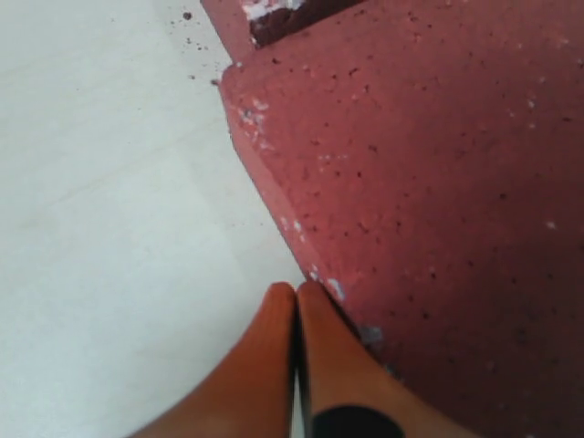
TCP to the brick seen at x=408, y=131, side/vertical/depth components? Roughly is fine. The displacement from the fingertips to the brick seen at x=408, y=131 in the end-effector frame is 26 millimetres to the right, 49 millimetres up and 3 millimetres forward.
